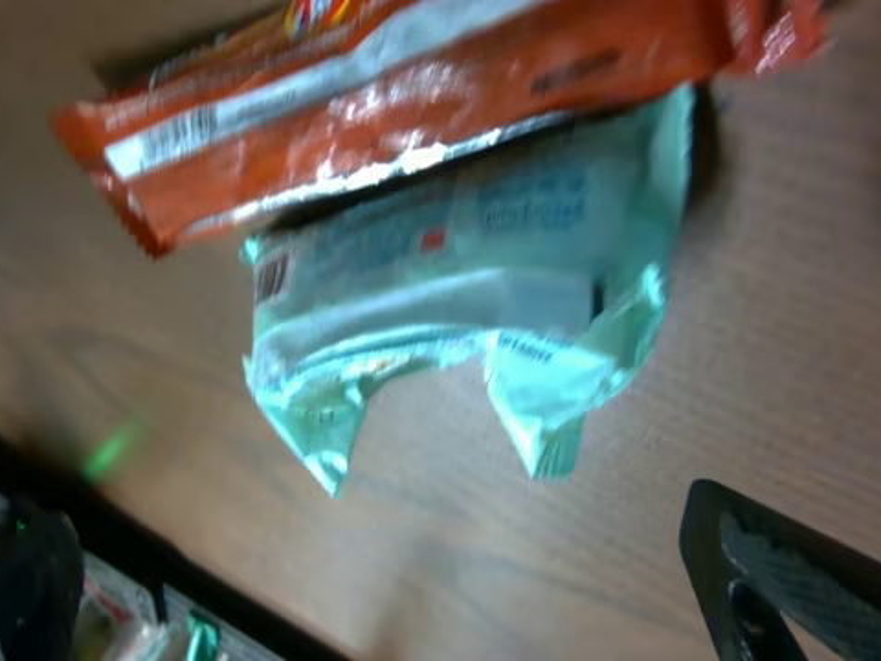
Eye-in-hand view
Relative to where the hand is now, is the orange packet left or right? Tell me briefly. Answer: It's left for the orange packet.
Quick check: fingertips to the orange packet, along the approach axis, how far? Tell me briefly. Answer: 6.4cm forward.
To get the orange packet straight ahead of the gripper, up or down in its camera view? Tell me briefly. Answer: Up.
